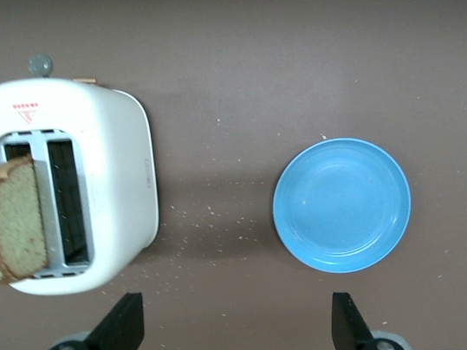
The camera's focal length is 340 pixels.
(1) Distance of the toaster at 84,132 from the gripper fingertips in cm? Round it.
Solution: 25 cm.
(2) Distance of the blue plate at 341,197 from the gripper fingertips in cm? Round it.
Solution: 36 cm.
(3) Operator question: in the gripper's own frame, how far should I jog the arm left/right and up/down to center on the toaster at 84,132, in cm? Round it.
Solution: Left 16 cm / up 9 cm.
